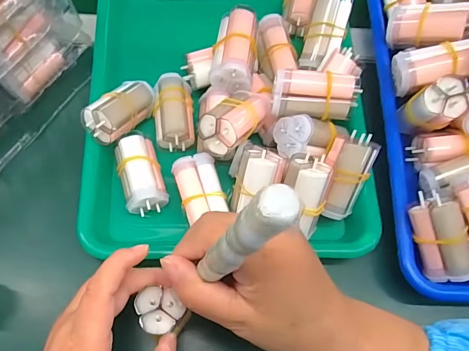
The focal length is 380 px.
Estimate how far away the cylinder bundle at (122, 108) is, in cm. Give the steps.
Edges: (87, 131), (153, 89)
Actual size: about 7.0 cm
Apparent size = sqrt((153 - 87)^2 + (131 - 89)^2) = 78 px
Depth = focal length * actual size / apparent size = 380 * 7.0 / 78 = 34.1 cm
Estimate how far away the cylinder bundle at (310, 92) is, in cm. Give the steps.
Edges: (272, 86), (361, 91)
Actual size: about 7.1 cm
Apparent size = sqrt((361 - 272)^2 + (91 - 86)^2) = 89 px
Depth = focal length * actual size / apparent size = 380 * 7.1 / 89 = 30.3 cm
